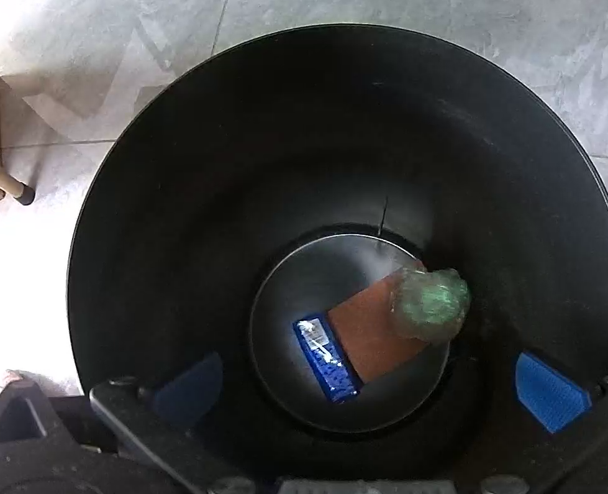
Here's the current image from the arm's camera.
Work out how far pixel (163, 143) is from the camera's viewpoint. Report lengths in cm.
Approximately 19.7 centimeters
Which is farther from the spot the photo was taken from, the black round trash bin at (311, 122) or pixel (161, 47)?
Pixel (161, 47)
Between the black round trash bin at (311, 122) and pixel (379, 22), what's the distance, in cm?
Approximately 35.2 centimeters
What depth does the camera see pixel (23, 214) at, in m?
Approximately 0.495 meters
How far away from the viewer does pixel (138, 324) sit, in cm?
Approximately 20.7 centimeters
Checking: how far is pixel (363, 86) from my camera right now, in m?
Approximately 0.212 meters
